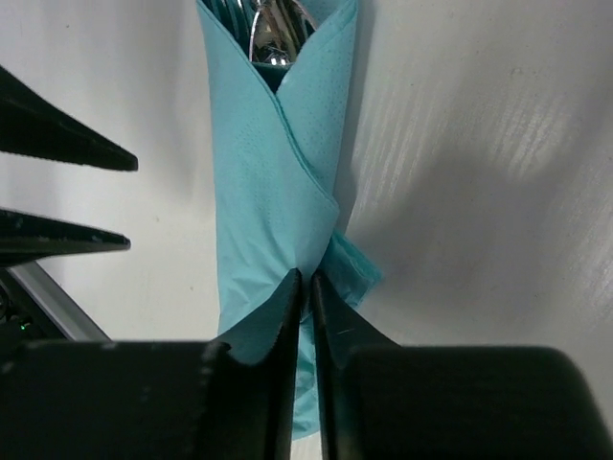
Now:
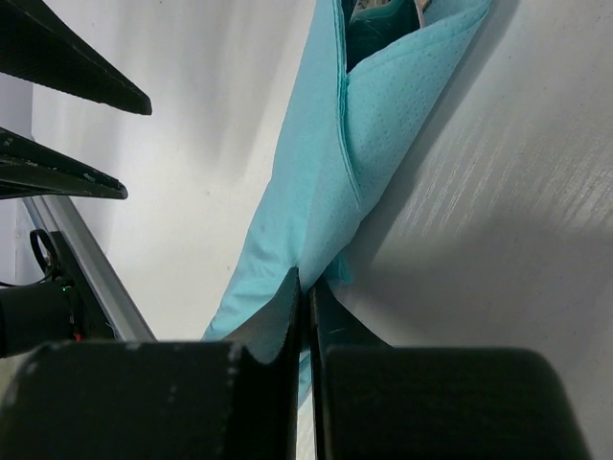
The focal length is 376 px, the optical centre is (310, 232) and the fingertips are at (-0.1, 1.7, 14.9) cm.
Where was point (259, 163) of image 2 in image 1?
[202, 189]
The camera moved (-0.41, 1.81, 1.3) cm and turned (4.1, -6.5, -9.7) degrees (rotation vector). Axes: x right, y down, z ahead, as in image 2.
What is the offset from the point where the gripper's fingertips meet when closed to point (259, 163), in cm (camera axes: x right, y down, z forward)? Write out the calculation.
Same point in image 1: (202, 189)
Lens distortion: small
Without the rotation = (202, 189) rotated by (-4.1, 6.5, 9.7) degrees = (254, 203)
Disparity in y = 203 − 163 = 40 px
Pixels from centre = 203 − 232 = -29 px
Depth = (focal length × move down − pixels from centre × move ahead) / disparity = (376 × 1.81 − (-29) × 1.3) / 40 = (680.56 − (-37.7)) / 40 = 718.26 / 40 = 18.0 cm
Right of the camera = (x − centre x) × depth / focal length = (259 − 310) × 18.0 / 376 = -2.4 cm
Down from the camera = (y − centre y) × depth / focal length = (163 − 232) × 18.0 / 376 = -3.3 cm
Offset = (right, down, depth) − fingertips = (-2.4, -3.3, 18.0) − (-0.1, 1.7, 14.9) = (-2.3, -5.0, 3.1) cm
Would the fingertips close on that exact spot? no
